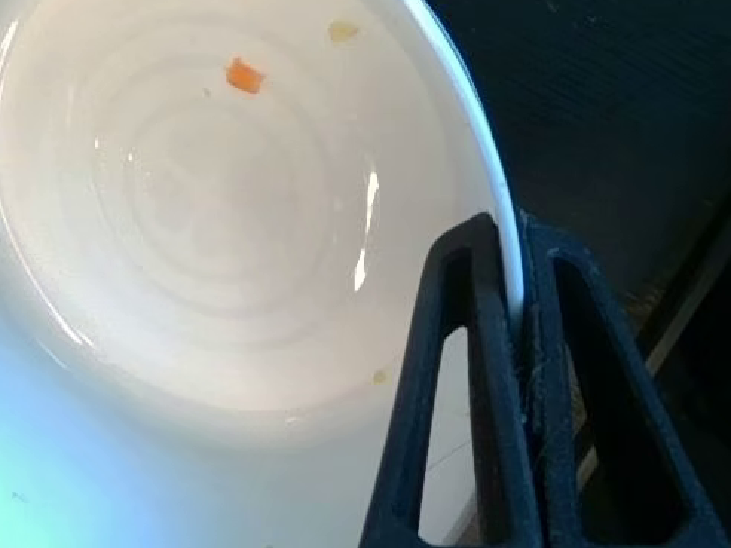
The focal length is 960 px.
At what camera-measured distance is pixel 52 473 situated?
17.5 centimetres

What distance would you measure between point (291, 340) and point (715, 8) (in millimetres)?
113

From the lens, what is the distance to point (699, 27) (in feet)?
0.653

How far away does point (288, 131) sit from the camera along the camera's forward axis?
0.172m

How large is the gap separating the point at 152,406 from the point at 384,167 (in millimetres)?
65

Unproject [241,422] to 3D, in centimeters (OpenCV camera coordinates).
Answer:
(-2.3, 2.8, 18.4)

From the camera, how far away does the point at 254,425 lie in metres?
0.183

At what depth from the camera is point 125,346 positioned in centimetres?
18.9

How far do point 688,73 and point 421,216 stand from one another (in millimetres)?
79

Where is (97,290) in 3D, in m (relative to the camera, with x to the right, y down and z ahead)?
(-0.051, 0.003, 0.188)

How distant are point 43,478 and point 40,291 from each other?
36mm

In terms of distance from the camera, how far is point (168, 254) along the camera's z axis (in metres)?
0.185

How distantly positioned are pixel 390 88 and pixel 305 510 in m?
0.074

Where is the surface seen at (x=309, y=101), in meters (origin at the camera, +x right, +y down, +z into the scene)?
(-0.009, -0.030, 0.169)

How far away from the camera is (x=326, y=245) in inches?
6.96

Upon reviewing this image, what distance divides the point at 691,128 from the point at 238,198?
0.100 metres

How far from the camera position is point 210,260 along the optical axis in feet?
0.602

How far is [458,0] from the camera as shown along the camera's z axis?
0.699ft
